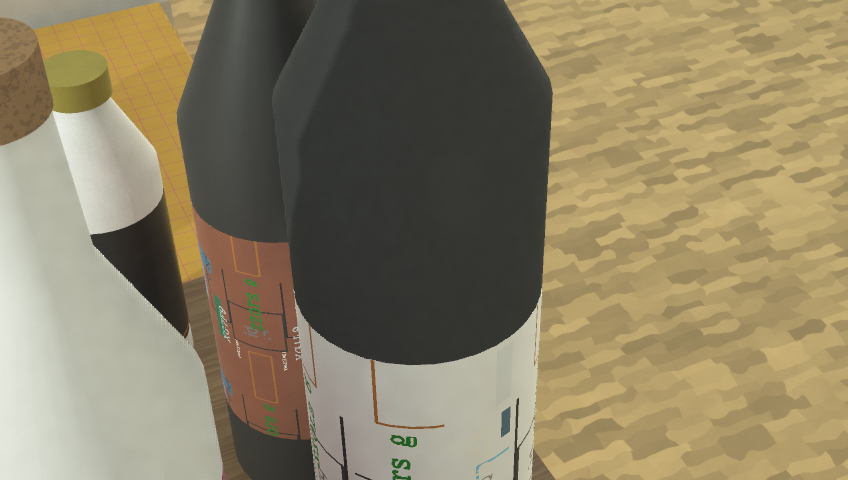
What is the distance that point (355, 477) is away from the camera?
44.6cm

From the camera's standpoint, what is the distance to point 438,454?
0.428m

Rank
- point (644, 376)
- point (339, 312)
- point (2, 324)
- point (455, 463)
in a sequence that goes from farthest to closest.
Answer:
point (644, 376) → point (455, 463) → point (339, 312) → point (2, 324)

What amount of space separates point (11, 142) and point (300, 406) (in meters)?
0.258

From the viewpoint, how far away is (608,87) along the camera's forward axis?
193.2 cm

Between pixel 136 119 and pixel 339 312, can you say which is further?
pixel 136 119

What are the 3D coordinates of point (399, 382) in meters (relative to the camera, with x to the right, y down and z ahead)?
(-0.008, 0.047, 0.405)

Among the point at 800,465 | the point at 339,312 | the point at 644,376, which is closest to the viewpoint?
the point at 339,312

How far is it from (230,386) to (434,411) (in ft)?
0.473

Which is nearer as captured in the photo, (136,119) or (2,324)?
(2,324)

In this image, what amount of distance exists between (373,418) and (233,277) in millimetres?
92

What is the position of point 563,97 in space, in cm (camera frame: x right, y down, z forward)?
(21.8, -22.3, 191.2)

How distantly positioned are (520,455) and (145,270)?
0.208 metres

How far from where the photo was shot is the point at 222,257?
47.2 centimetres

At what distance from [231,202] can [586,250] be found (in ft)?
3.966

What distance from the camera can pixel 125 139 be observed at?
21.10 inches

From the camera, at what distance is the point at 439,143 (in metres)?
0.349

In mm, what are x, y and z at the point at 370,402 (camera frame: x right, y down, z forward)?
(-18, 55, 415)

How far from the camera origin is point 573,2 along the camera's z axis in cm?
214.7

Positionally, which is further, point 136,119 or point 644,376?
point 644,376

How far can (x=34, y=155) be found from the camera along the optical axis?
0.927ft

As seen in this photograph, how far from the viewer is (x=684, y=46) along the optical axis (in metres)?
2.024

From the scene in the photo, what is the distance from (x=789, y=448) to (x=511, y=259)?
1.062 meters
